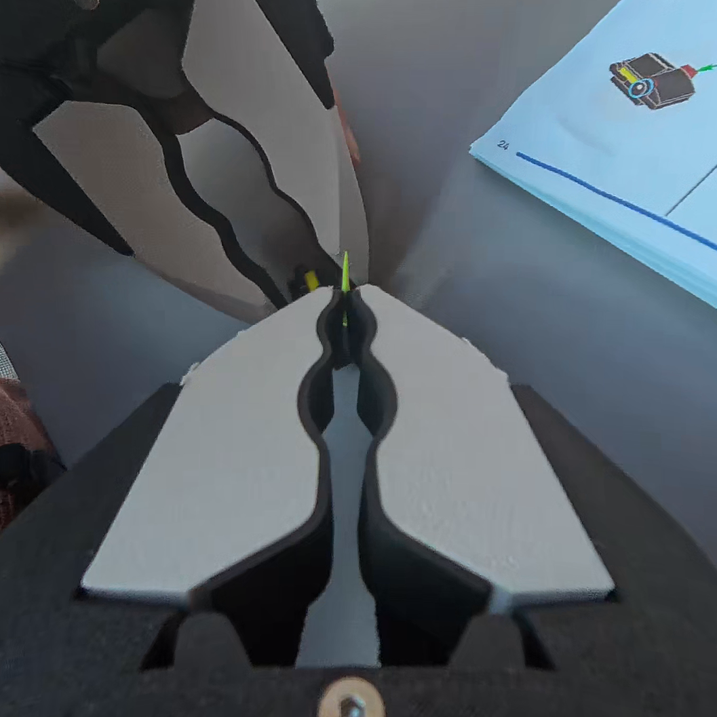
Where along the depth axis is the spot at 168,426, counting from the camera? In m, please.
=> Estimated at 0.086 metres.
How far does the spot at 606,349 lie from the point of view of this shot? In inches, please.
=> 5.7 inches.
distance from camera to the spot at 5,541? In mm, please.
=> Around 68 millimetres.
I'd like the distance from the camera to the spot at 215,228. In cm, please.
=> 15.7 centimetres.
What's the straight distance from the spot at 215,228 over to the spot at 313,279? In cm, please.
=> ~4.1 centimetres
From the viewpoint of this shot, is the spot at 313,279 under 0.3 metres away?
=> Yep
